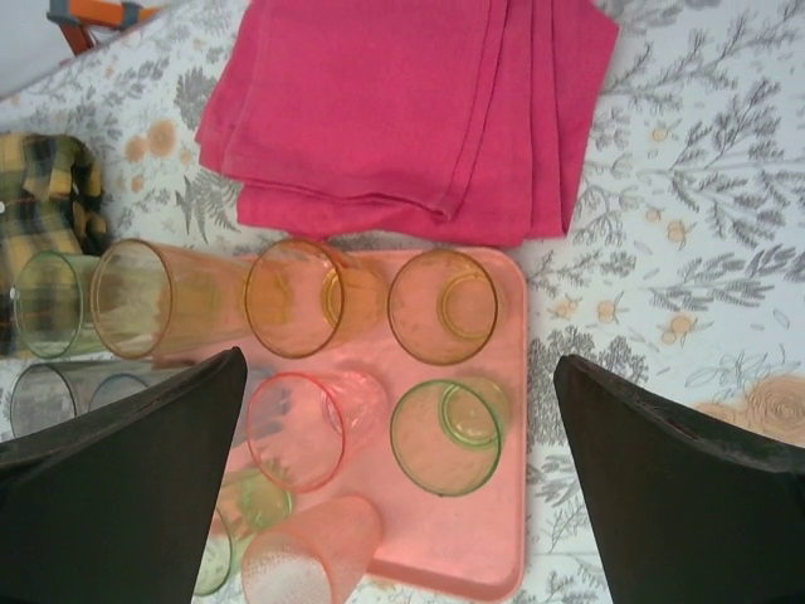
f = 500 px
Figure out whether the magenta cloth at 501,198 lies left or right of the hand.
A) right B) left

A

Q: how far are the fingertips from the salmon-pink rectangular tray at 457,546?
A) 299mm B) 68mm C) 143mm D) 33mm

A

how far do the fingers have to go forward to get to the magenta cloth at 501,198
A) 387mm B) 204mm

B

